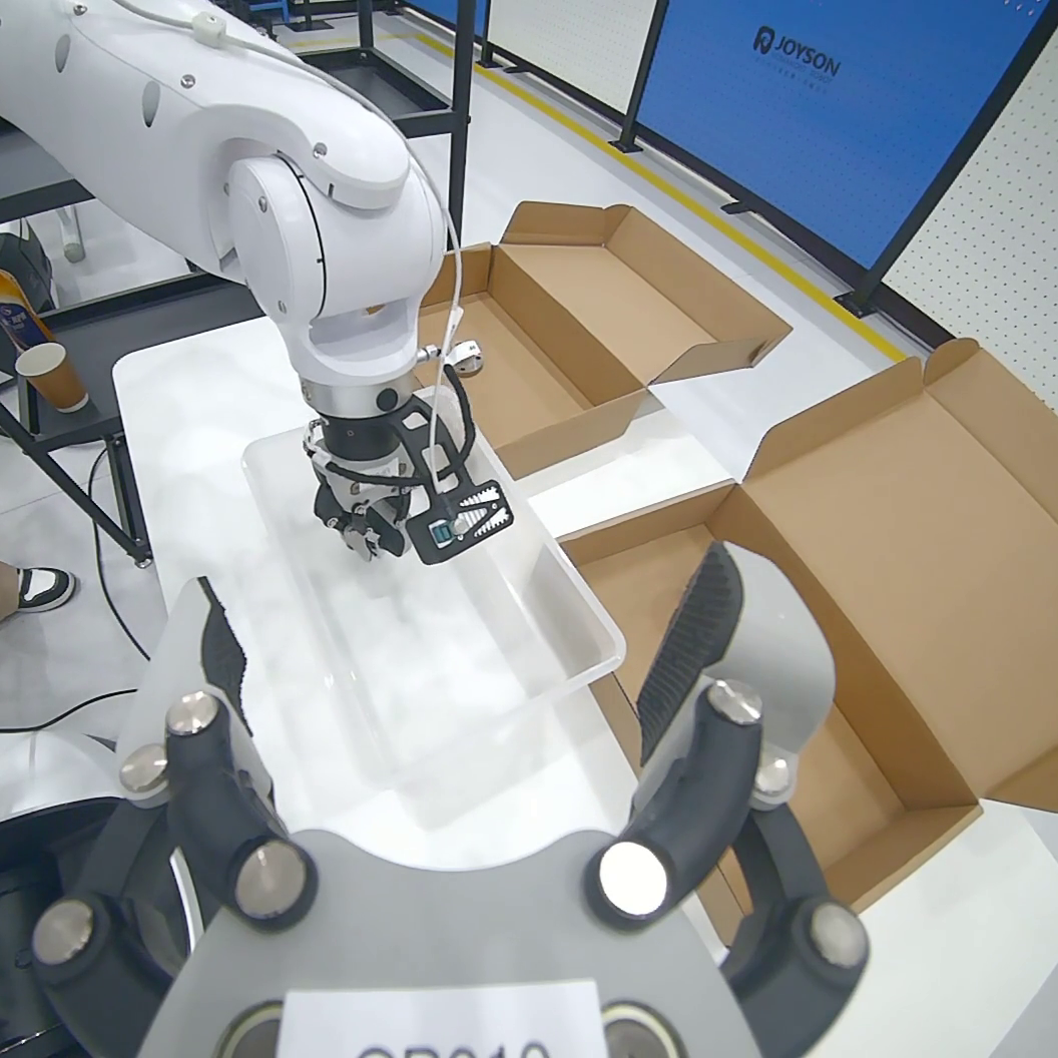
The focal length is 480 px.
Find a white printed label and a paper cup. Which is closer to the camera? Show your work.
White printed label: at (504, 1019), depth ≈ 4.6 cm
Paper cup: at (45, 365), depth ≈ 73.5 cm
Compare the depths: 4.6 < 73.5
Closer to the camera: white printed label
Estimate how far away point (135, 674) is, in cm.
94.2
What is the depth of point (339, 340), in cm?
28.9
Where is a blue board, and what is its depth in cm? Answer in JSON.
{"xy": [834, 108], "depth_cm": 149.4}
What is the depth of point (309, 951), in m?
0.052
